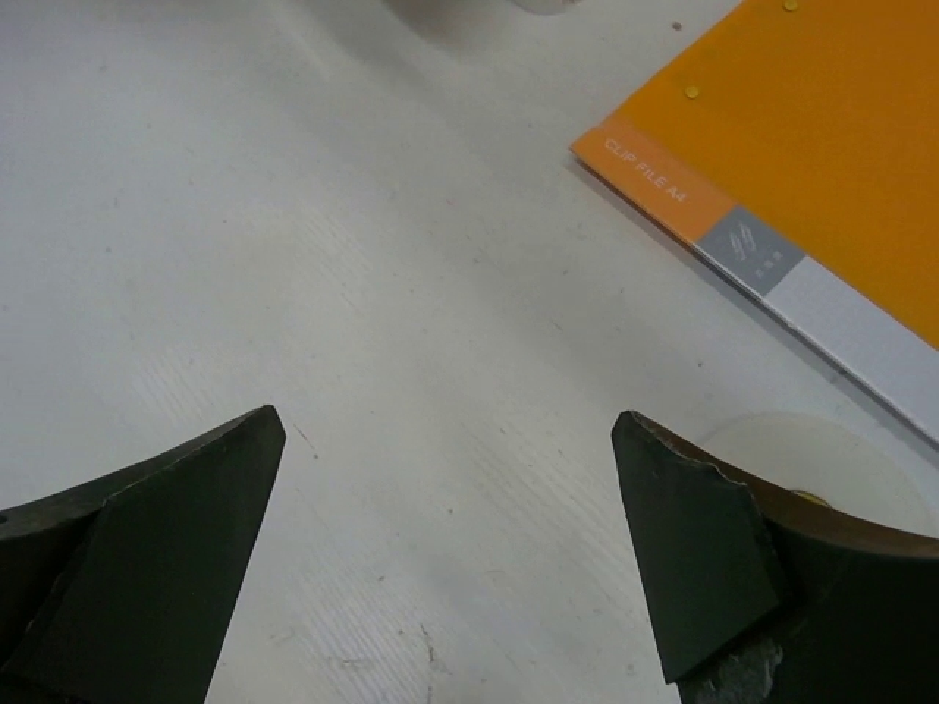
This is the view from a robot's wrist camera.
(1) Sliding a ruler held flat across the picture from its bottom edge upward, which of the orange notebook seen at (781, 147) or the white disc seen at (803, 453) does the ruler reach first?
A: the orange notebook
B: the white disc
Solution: B
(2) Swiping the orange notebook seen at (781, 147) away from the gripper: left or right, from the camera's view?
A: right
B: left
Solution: A
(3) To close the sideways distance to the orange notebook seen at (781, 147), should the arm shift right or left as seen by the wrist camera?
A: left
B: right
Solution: B
